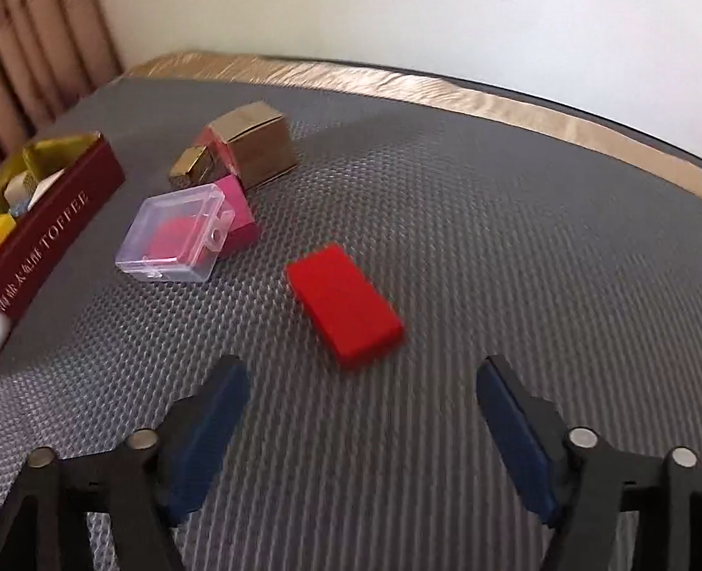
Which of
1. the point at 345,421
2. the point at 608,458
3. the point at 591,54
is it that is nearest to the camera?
the point at 608,458

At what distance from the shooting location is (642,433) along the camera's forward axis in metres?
0.131

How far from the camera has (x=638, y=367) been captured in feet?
0.493

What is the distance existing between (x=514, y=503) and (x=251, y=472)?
0.109 m

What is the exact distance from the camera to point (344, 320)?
17.0 centimetres

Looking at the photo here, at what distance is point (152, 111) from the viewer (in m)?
0.412

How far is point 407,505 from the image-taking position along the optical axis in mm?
134

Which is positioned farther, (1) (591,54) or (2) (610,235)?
(1) (591,54)

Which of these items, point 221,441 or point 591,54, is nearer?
point 221,441

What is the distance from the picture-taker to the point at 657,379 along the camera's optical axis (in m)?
0.144

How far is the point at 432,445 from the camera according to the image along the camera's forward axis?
0.148m

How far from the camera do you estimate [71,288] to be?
8.95 inches

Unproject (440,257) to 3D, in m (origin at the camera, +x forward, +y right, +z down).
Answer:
(0.206, 0.049, -0.015)

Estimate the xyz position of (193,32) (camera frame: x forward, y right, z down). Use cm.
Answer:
(53.4, -28.4, -43.9)

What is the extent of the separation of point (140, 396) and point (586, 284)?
24.4cm

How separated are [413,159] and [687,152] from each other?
0.959ft

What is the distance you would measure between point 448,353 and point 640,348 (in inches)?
4.11

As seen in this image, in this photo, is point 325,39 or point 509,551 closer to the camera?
point 509,551

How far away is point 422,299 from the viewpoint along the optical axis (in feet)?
0.626

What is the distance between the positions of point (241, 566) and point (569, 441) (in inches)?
5.23

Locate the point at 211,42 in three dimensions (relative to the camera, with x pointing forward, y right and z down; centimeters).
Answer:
(53.2, -24.3, -40.8)

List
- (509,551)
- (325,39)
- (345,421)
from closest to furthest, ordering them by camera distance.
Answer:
(509,551)
(345,421)
(325,39)

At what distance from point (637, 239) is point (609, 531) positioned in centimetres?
21.6
